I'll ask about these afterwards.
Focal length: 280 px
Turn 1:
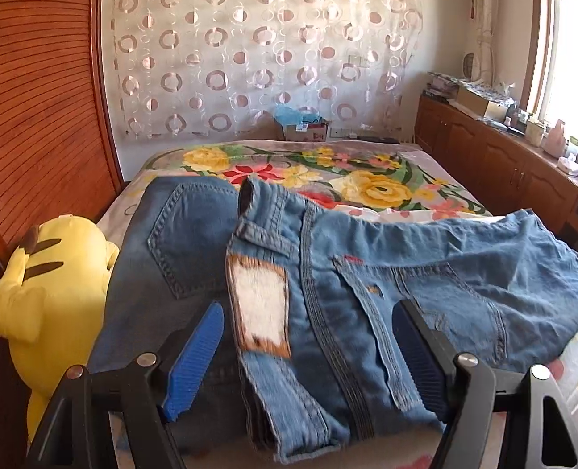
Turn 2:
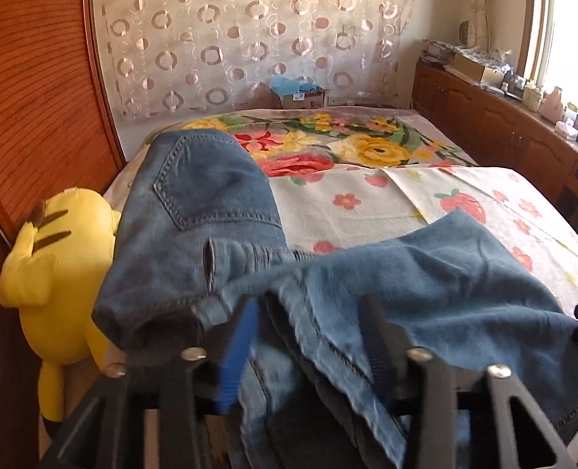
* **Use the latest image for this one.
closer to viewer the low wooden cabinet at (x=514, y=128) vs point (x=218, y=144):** point (x=218, y=144)
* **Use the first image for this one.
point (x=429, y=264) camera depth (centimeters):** 26.5
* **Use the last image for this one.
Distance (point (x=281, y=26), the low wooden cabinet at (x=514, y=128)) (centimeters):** 153.6
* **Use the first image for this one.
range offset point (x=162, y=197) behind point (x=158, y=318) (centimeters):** 8.4
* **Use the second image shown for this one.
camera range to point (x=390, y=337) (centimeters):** 8.3
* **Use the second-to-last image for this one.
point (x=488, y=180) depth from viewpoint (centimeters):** 129.7
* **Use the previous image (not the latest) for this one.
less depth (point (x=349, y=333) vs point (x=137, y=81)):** point (x=349, y=333)
